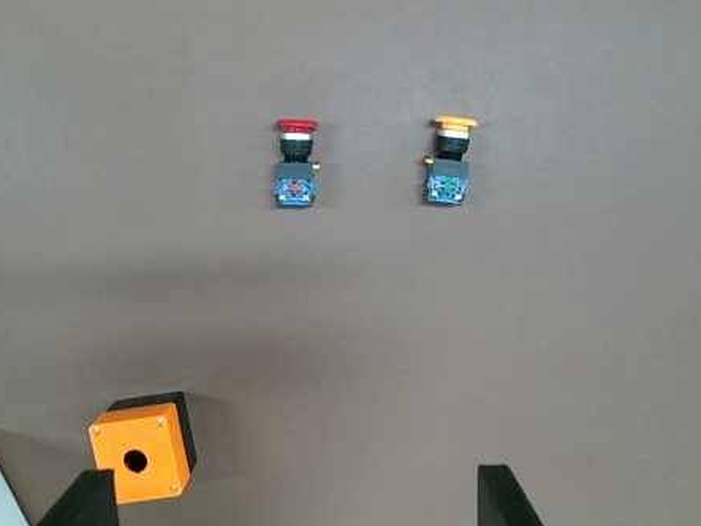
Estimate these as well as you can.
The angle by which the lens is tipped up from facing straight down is 9 degrees.
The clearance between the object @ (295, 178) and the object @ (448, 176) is 0.095 meters.
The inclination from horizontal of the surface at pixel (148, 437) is 1 degree.
